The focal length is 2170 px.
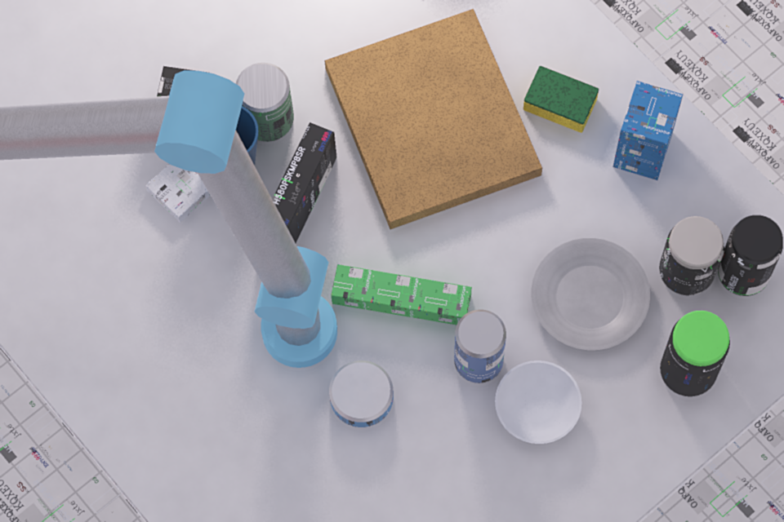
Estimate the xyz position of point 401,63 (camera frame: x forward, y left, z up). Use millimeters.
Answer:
(3022, -13, 276)

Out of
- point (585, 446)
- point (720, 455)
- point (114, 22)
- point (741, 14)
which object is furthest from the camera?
point (741, 14)

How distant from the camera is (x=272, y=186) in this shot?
2.995 meters

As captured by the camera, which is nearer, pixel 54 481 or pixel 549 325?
pixel 549 325

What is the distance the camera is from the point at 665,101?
9.469ft

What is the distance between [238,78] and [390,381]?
461mm

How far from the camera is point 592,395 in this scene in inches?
113.67

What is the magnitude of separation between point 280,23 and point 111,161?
0.313 meters

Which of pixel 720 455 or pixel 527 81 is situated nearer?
pixel 527 81

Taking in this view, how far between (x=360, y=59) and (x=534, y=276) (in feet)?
1.302

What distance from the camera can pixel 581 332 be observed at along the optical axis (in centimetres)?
290.8

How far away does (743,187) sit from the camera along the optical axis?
2.984m

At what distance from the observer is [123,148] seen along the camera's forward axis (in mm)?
2318

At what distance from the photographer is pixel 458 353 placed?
9.248ft

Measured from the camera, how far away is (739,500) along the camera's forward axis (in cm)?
357.7

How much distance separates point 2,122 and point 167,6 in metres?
0.733

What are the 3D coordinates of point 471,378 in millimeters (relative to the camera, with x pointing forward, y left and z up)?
(2874, -106, -155)
